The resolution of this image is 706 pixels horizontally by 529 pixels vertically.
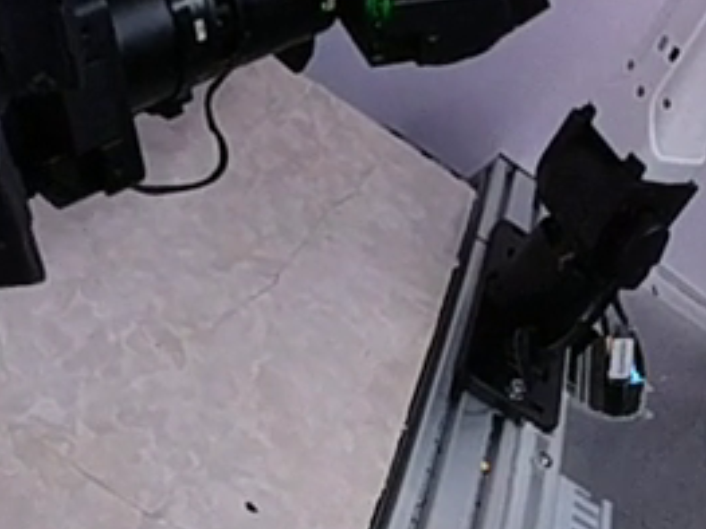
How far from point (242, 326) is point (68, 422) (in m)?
0.125

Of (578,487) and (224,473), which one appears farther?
(578,487)

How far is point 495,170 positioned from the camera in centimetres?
77.7

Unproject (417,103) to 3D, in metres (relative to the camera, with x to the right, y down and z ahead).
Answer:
(0.055, -0.135, 0.790)

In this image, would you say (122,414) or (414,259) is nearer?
(122,414)

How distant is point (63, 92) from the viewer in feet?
0.851

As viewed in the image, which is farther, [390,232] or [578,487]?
[390,232]

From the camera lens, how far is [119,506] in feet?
1.190

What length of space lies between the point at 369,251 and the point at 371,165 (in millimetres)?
106

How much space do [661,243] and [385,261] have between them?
17.1 cm

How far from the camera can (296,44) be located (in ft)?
1.118

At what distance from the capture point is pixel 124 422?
39.4 centimetres

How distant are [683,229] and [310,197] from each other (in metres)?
0.368

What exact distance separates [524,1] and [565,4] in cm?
40.3

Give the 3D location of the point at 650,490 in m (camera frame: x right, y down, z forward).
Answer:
(0.185, 0.142, 0.562)

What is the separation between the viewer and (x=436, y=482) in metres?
0.474

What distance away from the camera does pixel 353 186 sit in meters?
0.635

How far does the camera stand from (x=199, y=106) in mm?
603

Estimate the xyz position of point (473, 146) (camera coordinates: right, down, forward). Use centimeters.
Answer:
(10.3, -9.9, 80.1)

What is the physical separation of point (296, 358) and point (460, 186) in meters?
0.286

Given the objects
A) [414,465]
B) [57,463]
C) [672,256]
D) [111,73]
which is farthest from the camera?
[672,256]

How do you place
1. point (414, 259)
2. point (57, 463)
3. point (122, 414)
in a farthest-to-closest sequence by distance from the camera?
point (414, 259), point (122, 414), point (57, 463)

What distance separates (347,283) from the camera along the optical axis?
55.3 centimetres
